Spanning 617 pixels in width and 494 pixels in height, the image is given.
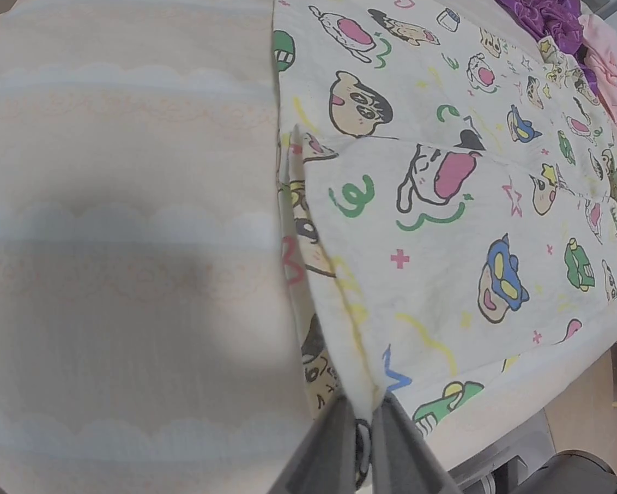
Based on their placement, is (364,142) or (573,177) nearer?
(364,142)

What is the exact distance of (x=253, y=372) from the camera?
9.9 centimetres

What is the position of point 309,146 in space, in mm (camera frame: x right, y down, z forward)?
(0, -41, 113)

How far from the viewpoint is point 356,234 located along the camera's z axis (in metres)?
0.102

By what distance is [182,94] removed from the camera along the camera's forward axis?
123 millimetres

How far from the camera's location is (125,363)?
0.089 metres

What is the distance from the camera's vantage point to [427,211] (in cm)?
11.3

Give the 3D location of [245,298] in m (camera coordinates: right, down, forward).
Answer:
(-0.024, 0.019, 0.106)

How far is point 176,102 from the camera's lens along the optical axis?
121mm

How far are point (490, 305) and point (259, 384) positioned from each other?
106 millimetres

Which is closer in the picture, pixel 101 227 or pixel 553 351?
pixel 101 227

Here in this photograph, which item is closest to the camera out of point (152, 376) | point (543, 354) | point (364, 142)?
point (152, 376)

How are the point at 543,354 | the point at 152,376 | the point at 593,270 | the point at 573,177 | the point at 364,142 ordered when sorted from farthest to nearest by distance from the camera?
1. the point at 573,177
2. the point at 593,270
3. the point at 543,354
4. the point at 364,142
5. the point at 152,376

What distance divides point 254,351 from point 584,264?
0.820ft

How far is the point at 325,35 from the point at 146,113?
0.119m

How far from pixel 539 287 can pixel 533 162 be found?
0.370 feet

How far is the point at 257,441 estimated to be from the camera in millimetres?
93

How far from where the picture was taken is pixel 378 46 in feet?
0.550

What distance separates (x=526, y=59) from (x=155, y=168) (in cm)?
42.5

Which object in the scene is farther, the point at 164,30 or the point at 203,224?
the point at 164,30

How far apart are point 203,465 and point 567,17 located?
0.804m

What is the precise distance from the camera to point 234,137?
12.4 centimetres

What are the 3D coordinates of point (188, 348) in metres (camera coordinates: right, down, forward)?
(-0.044, 0.036, 0.096)
